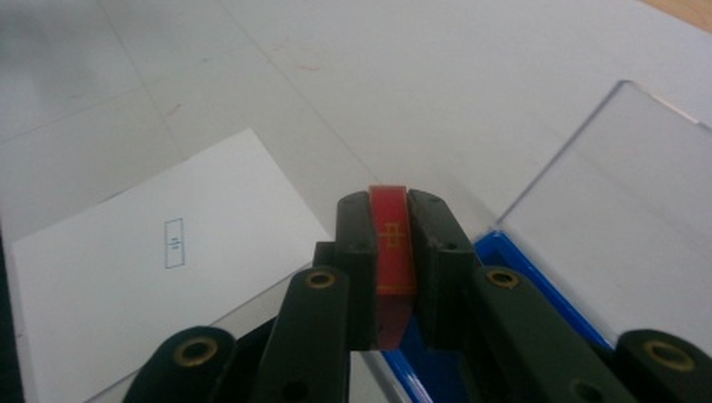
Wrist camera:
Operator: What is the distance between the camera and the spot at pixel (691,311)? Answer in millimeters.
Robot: The camera is 173 mm from the spot at pixel (691,311).
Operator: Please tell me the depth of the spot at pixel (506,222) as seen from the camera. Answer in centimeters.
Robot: Its depth is about 20.3 cm.
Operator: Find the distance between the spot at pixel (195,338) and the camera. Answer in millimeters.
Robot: Approximately 60 mm.
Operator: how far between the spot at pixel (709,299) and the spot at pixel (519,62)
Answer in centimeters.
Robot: Looks like 19.1 cm.
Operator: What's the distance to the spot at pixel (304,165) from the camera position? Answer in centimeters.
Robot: Depth: 22.8 cm.
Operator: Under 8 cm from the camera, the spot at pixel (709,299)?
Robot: no
